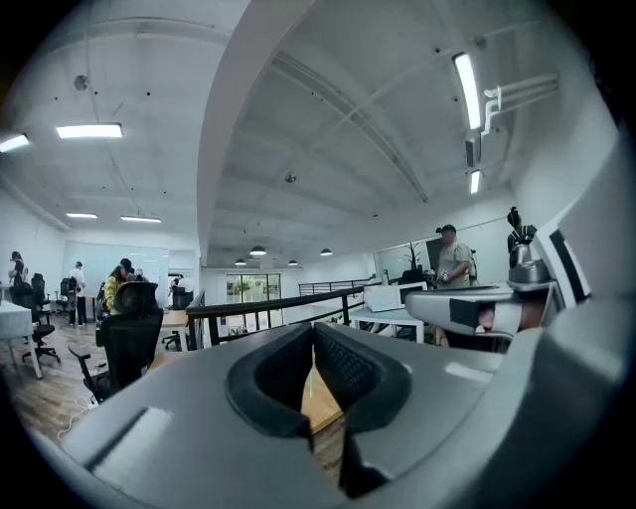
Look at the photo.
Find the depth of pixel <305, 211>.
A) 3.2 m
B) 8.6 m
C) 5.2 m
D) 2.0 m
Answer: C) 5.2 m
Find the depth of pixel <400, 125>.
A) 0.9 m
B) 4.1 m
C) 0.5 m
D) 2.0 m
Answer: D) 2.0 m
Find the depth of pixel <346, 322>.
A) 1.7 m
B) 3.7 m
Answer: A) 1.7 m
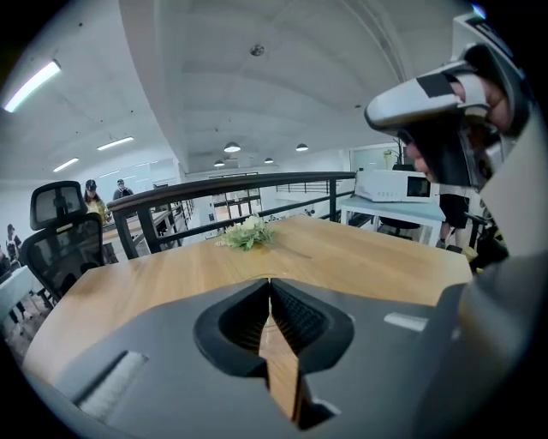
Find the depth of pixel <318, 273>. (Unit: metres) Roughly is fine.
Answer: 0.3 m
Find the depth of pixel <187, 273>.
A) 0.3 m
B) 0.2 m
Answer: A) 0.3 m
Find the depth of pixel <366, 135>.
A) 3.9 m
B) 2.4 m
Answer: A) 3.9 m
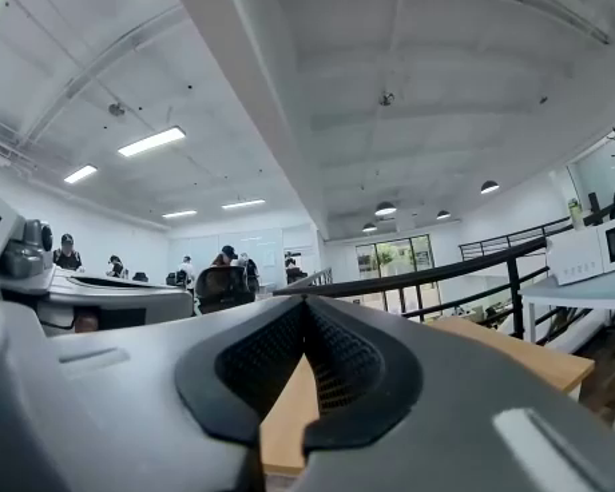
Find the depth of pixel <198, 51>.
A) 1.6 m
B) 2.8 m
Answer: A) 1.6 m
Find the depth of pixel <341, 179>.
A) 5.7 m
B) 19.1 m
C) 10.4 m
D) 3.1 m
Answer: A) 5.7 m
Find the depth of pixel <329, 84>.
A) 4.7 m
B) 2.4 m
C) 9.0 m
Answer: B) 2.4 m
